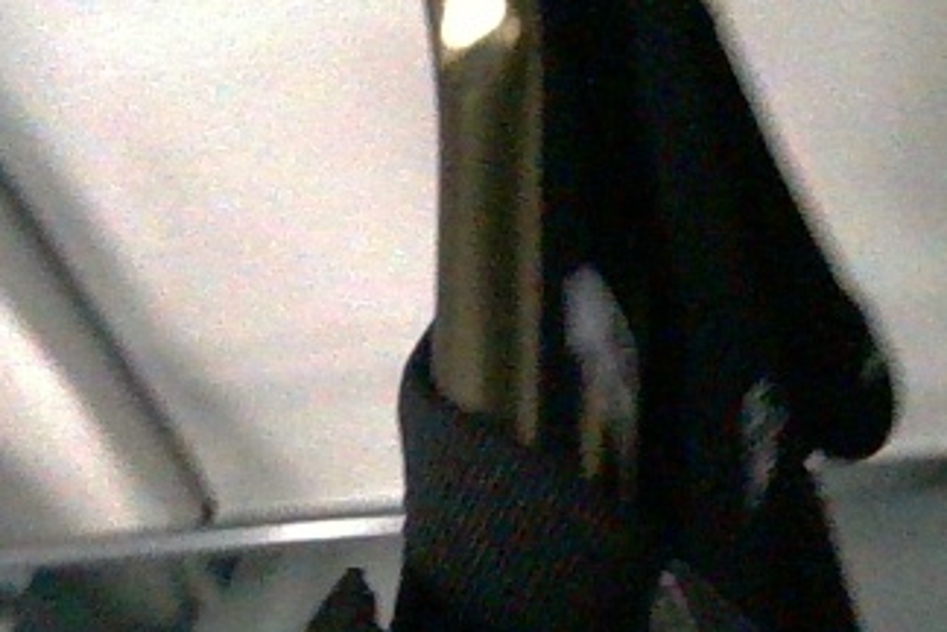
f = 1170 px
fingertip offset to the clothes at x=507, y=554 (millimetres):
1 right, 10 up, 6 back
